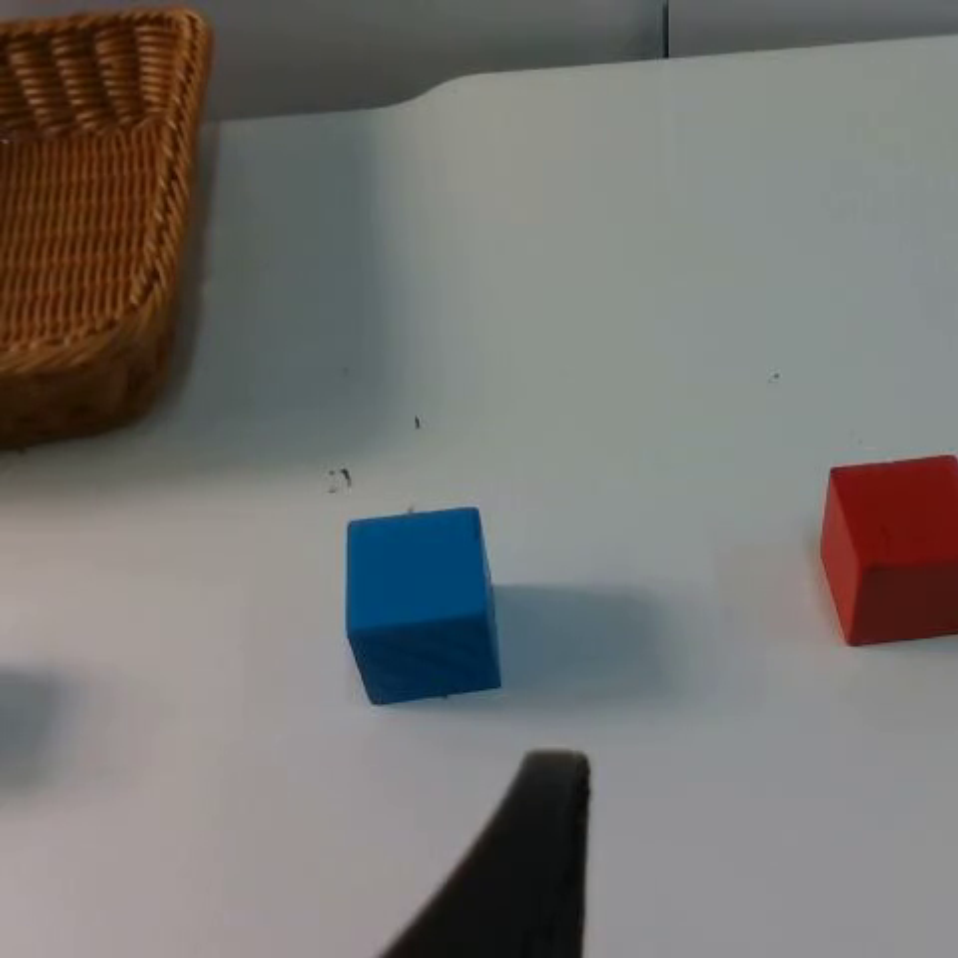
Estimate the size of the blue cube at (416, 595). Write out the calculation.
Real span ≈ 6.9 cm
Endpoints: (407, 513), (429, 697)
Span in the image = √((429 − 407)² + (697 − 513)²) = 185 px
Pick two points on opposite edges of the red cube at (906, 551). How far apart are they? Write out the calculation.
Real span ≈ 6.6 cm
Endpoints: (897, 462), (916, 636)
Span in the image = √((916 − 897)² + (636 − 462)²) = 175 px
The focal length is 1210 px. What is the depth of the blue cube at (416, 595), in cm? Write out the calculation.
Distance = focal length × real span / span in the image = 1210 × 6.9 / 185 = 45.1 cm
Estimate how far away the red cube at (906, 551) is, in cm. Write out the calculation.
Distance = focal length × real span / span in the image = 1210 × 6.6 / 175 = 45.6 cm
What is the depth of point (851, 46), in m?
0.752
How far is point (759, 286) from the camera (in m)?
0.607
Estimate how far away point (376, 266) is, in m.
0.628
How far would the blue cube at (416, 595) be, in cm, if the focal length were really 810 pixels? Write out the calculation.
Distance = focal length × real span / span in the image = 810 × 6.9 / 185 = 30.2 cm
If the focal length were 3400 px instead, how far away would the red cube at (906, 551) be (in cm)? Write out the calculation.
Distance = focal length × real span / span in the image = 3400 × 6.6 / 175 = 128.2 cm
